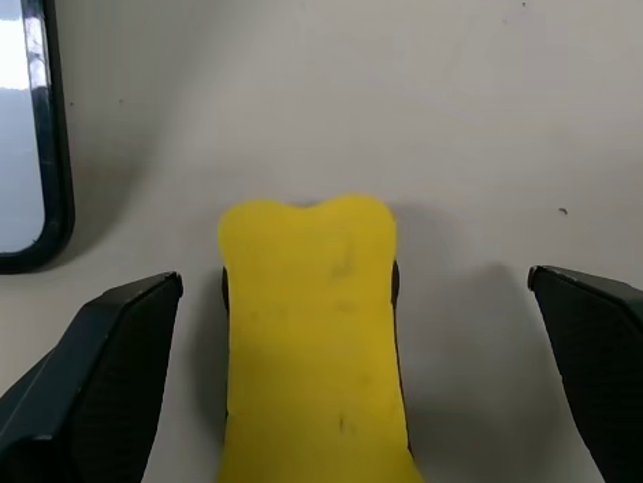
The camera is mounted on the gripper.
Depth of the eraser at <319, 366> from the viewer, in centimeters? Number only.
8.9
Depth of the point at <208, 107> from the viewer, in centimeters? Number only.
11.3
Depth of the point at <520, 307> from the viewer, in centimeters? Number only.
11.1
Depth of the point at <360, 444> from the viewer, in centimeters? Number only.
8.4
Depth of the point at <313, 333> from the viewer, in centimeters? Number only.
9.4
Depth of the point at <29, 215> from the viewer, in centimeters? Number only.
9.9
